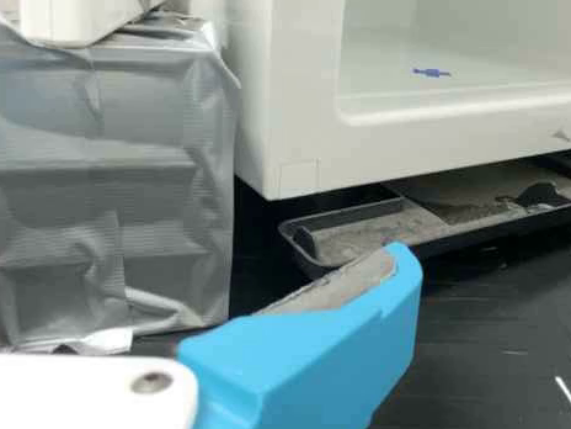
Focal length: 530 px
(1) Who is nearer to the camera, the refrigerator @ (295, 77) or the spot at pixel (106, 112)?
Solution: spot at pixel (106, 112)
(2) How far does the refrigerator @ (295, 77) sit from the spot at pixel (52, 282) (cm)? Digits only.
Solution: 11.8
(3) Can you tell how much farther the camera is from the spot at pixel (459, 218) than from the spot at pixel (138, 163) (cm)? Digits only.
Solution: 8.5
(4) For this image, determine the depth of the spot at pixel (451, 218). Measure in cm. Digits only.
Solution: 27.0
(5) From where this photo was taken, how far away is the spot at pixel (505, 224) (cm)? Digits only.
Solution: 26.5
